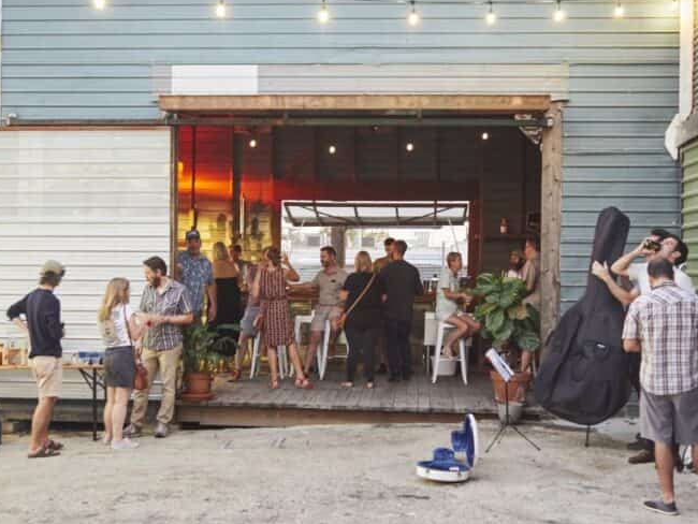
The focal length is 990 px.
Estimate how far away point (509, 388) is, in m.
8.156
